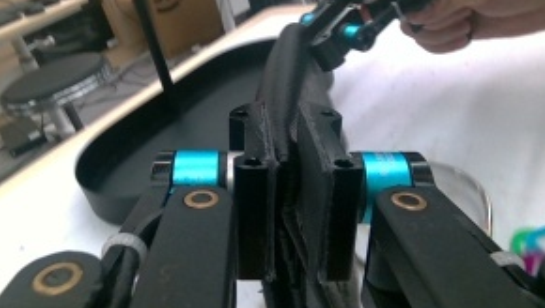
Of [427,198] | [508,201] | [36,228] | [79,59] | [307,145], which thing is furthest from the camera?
[79,59]

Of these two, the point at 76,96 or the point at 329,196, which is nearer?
the point at 329,196

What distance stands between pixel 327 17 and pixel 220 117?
18.6cm

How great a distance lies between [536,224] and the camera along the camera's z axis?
231mm

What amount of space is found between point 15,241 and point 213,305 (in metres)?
0.334

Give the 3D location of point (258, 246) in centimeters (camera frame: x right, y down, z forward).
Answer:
(-0.3, 2.0, 8.7)

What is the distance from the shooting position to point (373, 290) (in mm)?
80

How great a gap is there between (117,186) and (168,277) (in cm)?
31.4

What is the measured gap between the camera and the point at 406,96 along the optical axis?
0.369m

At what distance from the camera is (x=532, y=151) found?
0.279m

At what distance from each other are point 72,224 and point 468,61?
15.28 inches

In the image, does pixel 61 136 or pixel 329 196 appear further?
pixel 61 136

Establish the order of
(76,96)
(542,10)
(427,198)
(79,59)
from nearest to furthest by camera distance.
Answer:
1. (427,198)
2. (542,10)
3. (76,96)
4. (79,59)

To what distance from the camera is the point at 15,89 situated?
1.089m

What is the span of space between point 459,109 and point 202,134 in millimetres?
226

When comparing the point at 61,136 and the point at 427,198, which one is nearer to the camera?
the point at 427,198

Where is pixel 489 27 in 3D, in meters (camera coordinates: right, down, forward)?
(0.161, -0.095, 0.308)

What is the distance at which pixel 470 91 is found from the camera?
35.5cm

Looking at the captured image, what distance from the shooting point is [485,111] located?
1.072 feet

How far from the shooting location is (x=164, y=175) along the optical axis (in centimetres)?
8.6

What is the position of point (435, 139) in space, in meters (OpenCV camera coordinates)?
(0.120, -0.011, 0.310)

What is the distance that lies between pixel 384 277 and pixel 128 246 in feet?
0.150

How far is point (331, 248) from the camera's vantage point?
89 millimetres
